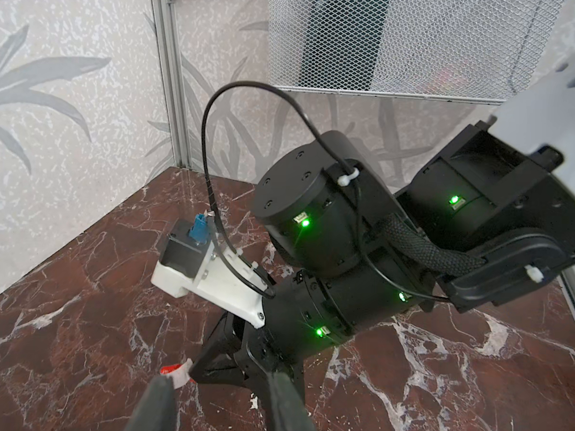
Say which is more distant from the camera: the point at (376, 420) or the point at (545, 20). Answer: The point at (545, 20).
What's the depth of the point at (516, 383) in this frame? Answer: 39.2 cm.
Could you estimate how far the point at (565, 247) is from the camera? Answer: 20.8 cm.
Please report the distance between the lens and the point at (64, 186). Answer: 50.4 cm.
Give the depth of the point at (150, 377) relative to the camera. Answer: 34.2 cm.
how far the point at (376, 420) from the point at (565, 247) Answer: 22.6 cm.
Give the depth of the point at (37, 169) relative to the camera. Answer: 45.1 cm.
